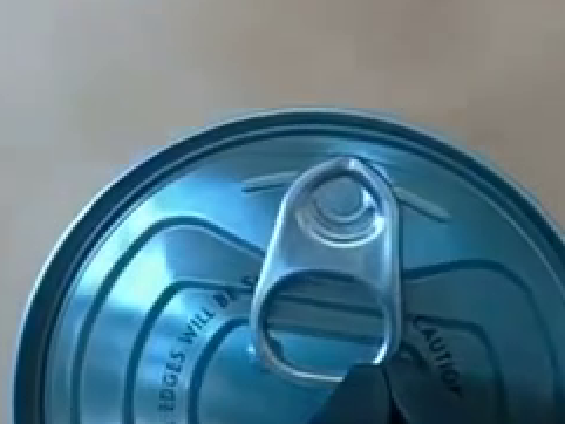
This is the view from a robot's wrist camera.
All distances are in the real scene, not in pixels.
What's the spatial distance between the spot at pixel (392, 73) and the spot at pixel (395, 158)?
Answer:
1.5 centimeters
Could you tell me how far apart the spot at pixel (212, 340) and the spot at pixel (66, 22) really are?
Answer:
5.8 centimeters
Work out how far the spot at pixel (167, 31) is from the camera's viewpoint.
Answer:
12.6 centimeters
does the spot at pixel (64, 216) exceed 31 centimeters in distance from the camera
Answer:
Nope
How far does the camera sit from the spot at pixel (395, 158)?
Answer:
11.5 centimeters
Is the spot at pixel (66, 22) less than 20 centimeters away from where the picture was taken?
Answer:
Yep
How far into the scene is the spot at pixel (179, 83), counting from the camera?
Answer:
12.7 centimeters
From where this photo was taken, how far away is the spot at pixel (212, 340)?
Answer:
11.4 centimeters
